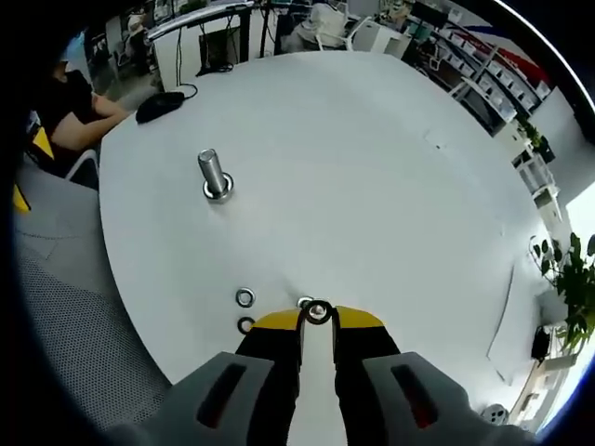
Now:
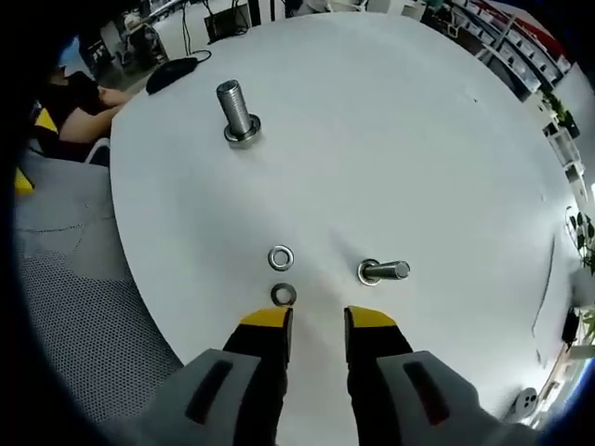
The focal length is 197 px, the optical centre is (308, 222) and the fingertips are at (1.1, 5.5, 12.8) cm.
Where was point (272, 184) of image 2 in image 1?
[241, 237]
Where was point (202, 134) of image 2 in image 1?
[182, 183]
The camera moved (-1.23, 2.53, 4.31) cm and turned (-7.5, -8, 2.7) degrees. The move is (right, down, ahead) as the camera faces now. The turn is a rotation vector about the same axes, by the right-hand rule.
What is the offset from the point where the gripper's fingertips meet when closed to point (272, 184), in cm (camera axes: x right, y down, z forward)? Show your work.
In image 1: (241, 237)
Lens distortion: too large to triangulate
Estimated depth: about 16.9 cm
Right of the camera = (x - centre x) * depth / focal length = (272 - 308) * 16.9 / 197 = -3.1 cm
Down from the camera = (y - centre y) * depth / focal length = (184 - 222) * 16.9 / 197 = -3.3 cm
From the fingertips = (right, down, depth) - fingertips = (-3.1, -3.3, 16.9) - (1.1, 5.5, 12.8) = (-4.2, -8.8, 4.1) cm
Between the fingers? no
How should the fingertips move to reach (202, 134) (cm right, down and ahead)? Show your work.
In image 1: (182, 183)
Lens distortion: too large to triangulate
Estimated depth: about 18.5 cm
Right of the camera: about -12.1 cm
Down from the camera: about -10.1 cm
From the fingertips = (right, down, depth) - fingertips = (-12.1, -10.1, 18.5) - (1.1, 5.5, 12.8) = (-13.2, -15.6, 5.7) cm
Between the fingers? no
